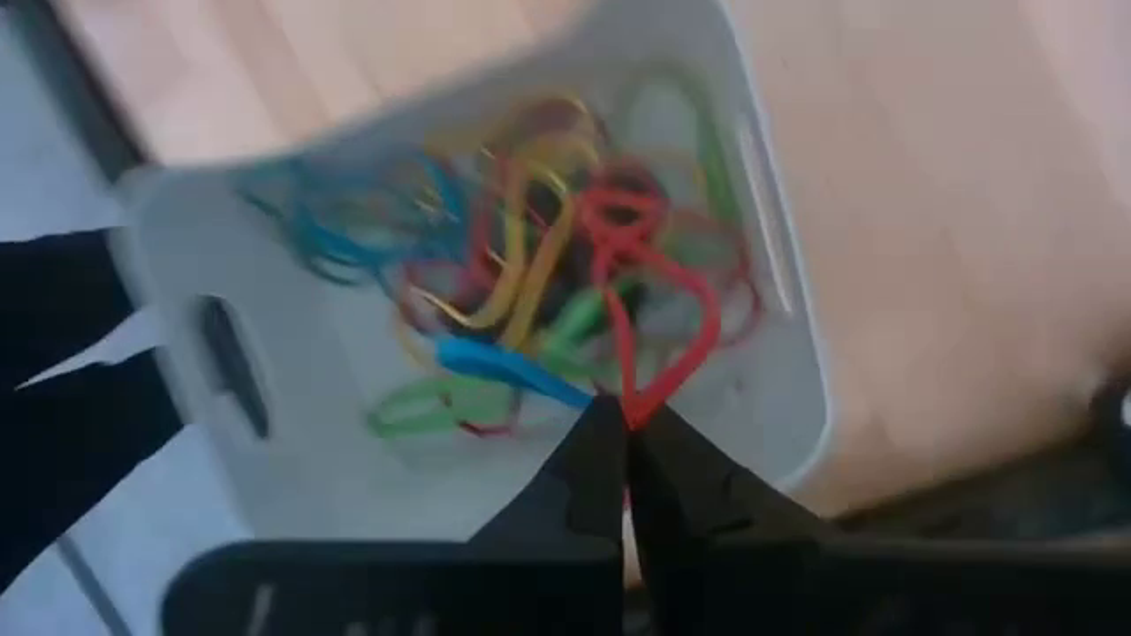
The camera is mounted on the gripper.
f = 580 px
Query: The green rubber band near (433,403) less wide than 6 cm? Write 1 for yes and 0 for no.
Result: 1
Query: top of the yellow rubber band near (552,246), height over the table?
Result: around 4.7 cm
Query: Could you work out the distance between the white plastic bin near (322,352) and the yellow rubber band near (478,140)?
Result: around 11.5 cm
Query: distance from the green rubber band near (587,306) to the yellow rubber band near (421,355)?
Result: around 9.7 cm
